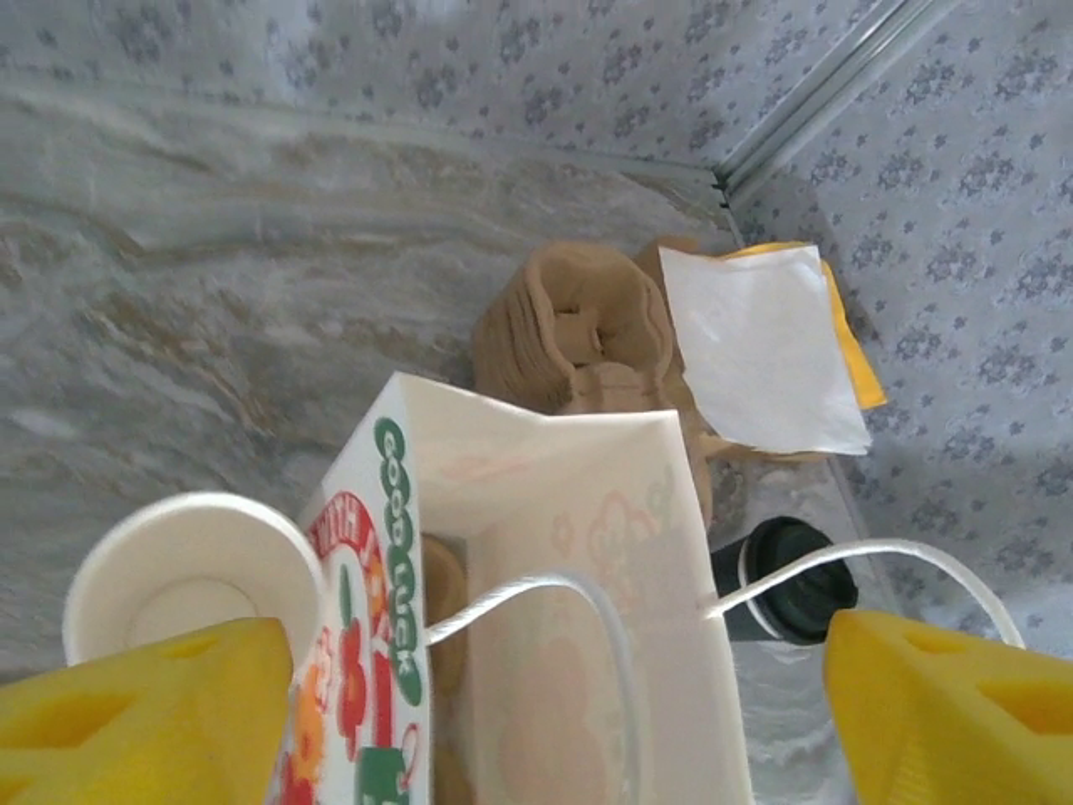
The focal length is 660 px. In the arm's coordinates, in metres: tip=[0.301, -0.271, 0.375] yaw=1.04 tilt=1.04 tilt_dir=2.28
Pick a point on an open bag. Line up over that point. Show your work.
Open bag: at (554, 554)
Spot straight below the gripper: (249, 735)
Error right in the picture ≈ 0.104 m
Error up in the picture ≈ 0.076 m
Picture right, in the arm's axes = (cos(yaw), sin(yaw)) = (cos(1.04), sin(1.04)) = (0.506, 0.862)
Picture up, in the arm's axes = (-sin(yaw), cos(yaw)) = (-0.862, 0.506)
Move = error right × picture right + error up × picture up = 0.104 × (0.506, 0.862) + 0.076 × (-0.862, 0.506) = (-0.013, 0.128) m
Target = tip + move = (0.301, -0.271) + (-0.013, 0.128) = (0.288, -0.143) m
Length of the move = √((-0.013)² + 0.128²) = 0.129 m
Lined up before moving (within 0.02 m)? 0.129 ≥ 0.02, so no
